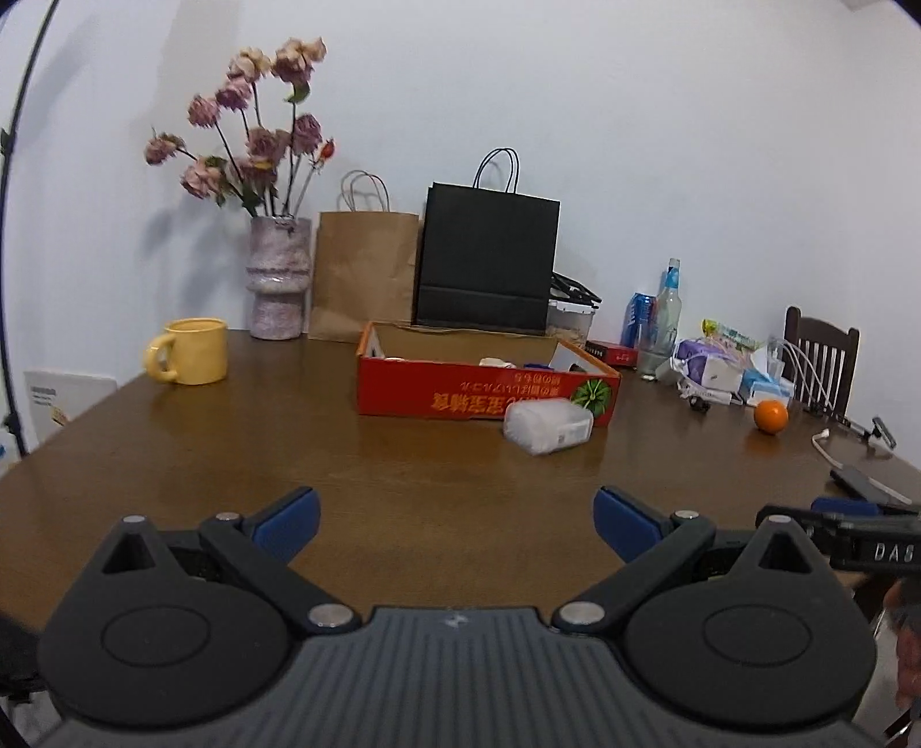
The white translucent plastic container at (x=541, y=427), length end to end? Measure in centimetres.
10.2
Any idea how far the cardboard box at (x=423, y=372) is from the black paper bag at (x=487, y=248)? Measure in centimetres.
39.6
